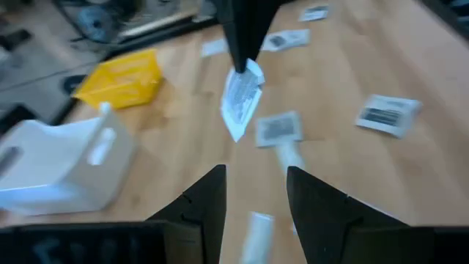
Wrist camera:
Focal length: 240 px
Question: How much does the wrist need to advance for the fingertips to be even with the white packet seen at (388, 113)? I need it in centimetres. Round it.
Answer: 17 cm.

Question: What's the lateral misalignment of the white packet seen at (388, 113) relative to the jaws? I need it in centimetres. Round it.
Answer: Right 16 cm.

